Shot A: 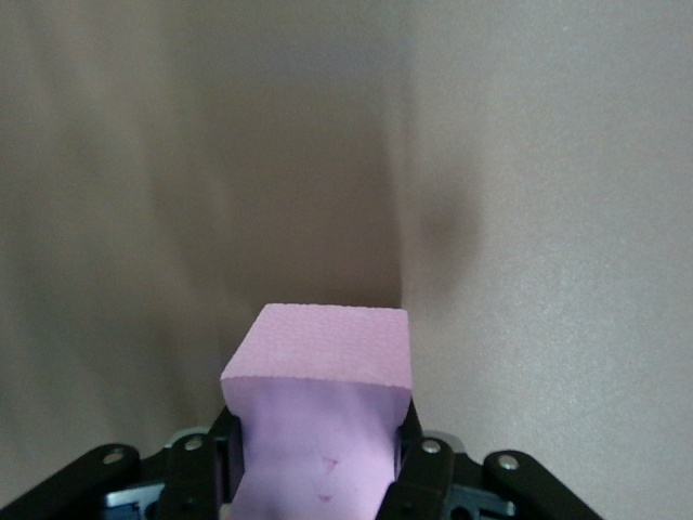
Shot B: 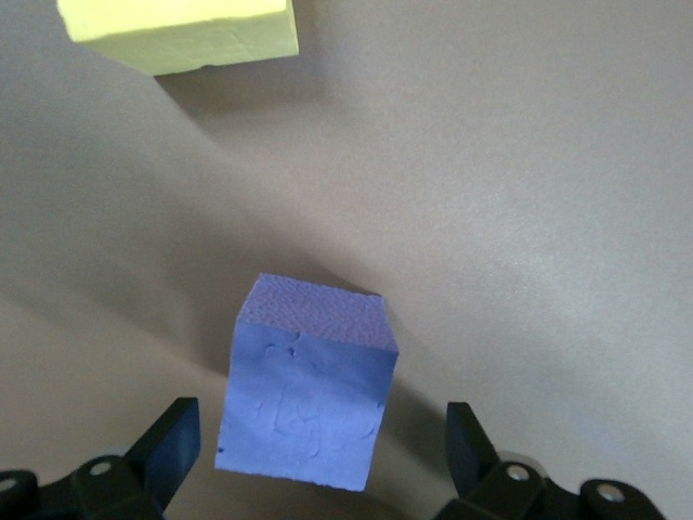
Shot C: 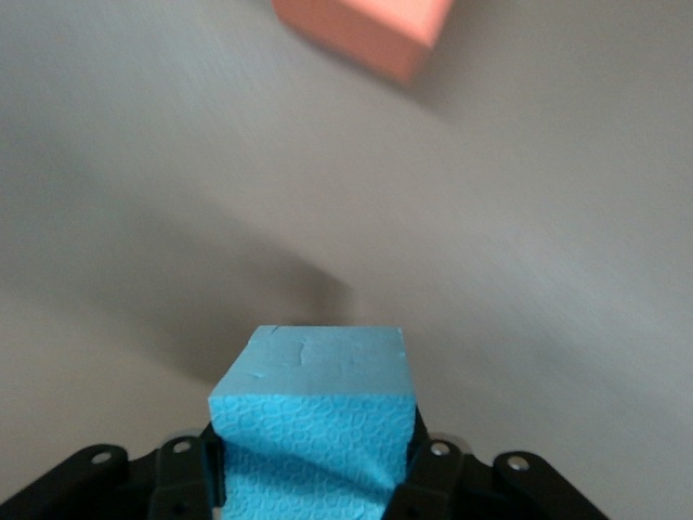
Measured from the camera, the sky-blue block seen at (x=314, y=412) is 12cm away.
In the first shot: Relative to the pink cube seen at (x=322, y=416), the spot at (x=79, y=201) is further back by 9cm.
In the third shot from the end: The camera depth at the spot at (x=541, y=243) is 17cm.
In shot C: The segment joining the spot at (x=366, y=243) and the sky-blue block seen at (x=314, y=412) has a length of 11cm.
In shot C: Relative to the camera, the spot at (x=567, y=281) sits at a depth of 21cm.
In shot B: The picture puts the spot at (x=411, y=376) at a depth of 22cm.
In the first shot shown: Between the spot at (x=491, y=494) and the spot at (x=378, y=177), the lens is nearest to the spot at (x=491, y=494).
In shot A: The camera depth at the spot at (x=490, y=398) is 19cm.
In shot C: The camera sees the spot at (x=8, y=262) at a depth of 20cm.
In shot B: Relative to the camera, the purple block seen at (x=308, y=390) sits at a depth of 15cm.
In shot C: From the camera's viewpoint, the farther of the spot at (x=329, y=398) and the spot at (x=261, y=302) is the spot at (x=261, y=302).
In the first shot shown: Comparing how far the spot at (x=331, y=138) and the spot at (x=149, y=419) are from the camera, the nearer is the spot at (x=331, y=138).
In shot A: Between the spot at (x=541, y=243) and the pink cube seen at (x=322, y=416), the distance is 11cm.
